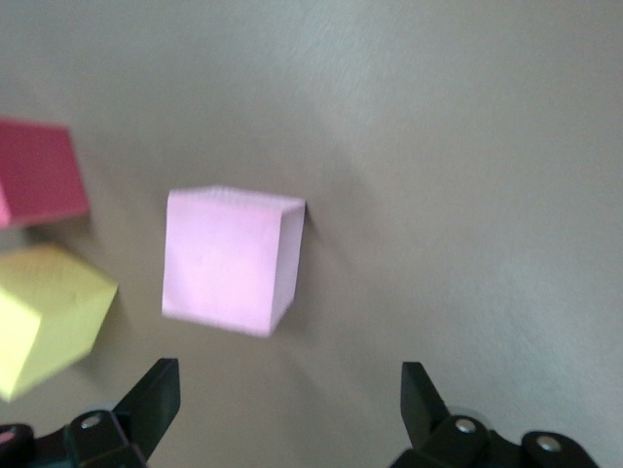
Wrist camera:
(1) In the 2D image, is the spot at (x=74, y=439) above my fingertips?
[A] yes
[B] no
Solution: B
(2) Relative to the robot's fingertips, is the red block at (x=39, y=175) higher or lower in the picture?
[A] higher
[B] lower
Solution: A
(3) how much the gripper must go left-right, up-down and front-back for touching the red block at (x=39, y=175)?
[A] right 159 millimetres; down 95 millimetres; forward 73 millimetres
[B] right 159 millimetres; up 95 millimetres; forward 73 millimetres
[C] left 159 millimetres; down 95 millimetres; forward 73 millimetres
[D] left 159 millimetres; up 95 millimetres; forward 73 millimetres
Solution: D
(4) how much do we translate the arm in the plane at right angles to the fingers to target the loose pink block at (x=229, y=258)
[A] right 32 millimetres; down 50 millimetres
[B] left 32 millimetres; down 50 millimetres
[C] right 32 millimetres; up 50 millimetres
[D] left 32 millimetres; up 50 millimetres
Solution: D
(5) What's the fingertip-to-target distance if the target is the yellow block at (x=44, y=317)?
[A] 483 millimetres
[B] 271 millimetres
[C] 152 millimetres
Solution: C
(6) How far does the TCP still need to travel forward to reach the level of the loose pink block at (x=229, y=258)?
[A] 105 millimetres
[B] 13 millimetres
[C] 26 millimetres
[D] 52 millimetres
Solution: C
